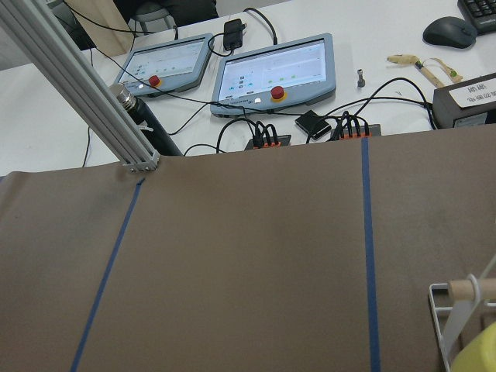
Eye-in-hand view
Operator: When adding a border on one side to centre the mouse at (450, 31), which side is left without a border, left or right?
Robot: left
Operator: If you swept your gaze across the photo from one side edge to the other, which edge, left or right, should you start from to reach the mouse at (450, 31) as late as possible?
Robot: left
